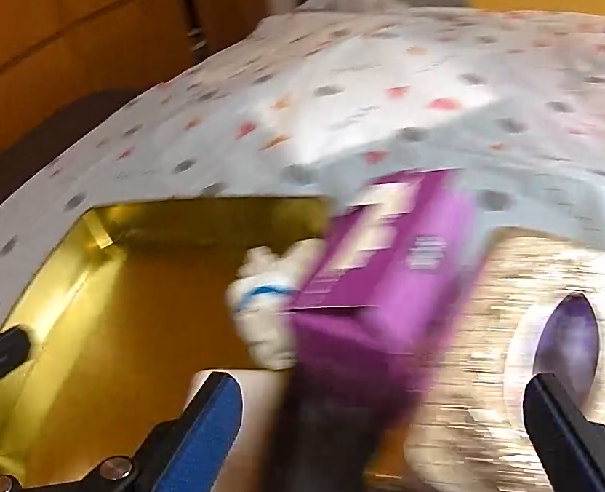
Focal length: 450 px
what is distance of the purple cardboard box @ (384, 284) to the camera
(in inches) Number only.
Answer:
6.8
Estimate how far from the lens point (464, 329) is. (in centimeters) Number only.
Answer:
19.3
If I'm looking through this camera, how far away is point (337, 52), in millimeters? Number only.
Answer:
631
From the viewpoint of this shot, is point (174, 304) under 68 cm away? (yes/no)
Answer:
Yes.
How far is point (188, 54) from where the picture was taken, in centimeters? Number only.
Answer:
132.5
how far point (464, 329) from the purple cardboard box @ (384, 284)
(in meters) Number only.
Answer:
0.052
